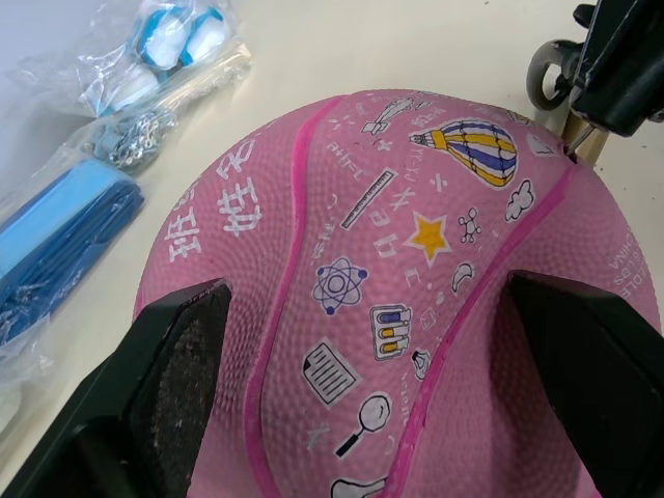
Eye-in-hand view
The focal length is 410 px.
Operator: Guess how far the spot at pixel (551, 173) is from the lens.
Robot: The depth is 10.3 cm.
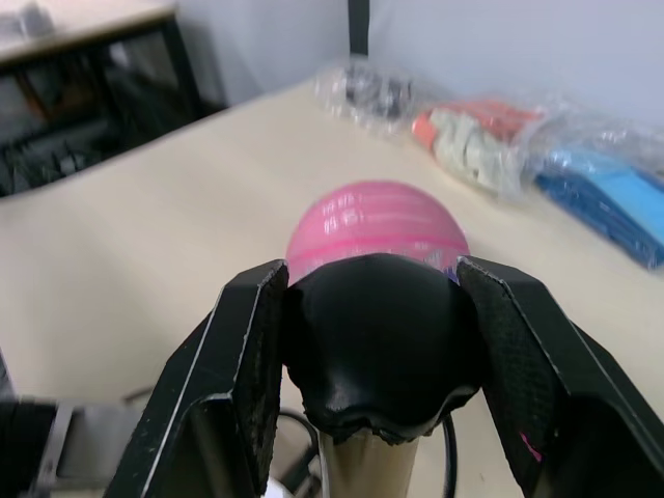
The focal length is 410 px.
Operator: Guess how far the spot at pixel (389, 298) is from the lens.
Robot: The depth is 8.2 cm.
